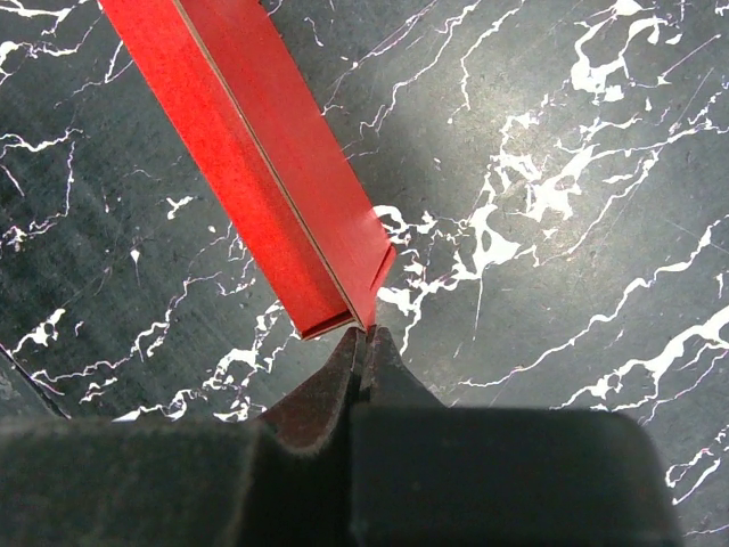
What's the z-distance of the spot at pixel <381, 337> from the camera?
0.130 m
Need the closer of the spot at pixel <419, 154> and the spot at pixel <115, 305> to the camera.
the spot at pixel <419, 154>
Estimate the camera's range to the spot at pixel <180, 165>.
0.236 m
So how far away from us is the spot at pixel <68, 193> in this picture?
0.247 m
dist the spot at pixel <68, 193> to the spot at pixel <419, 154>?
0.171 m
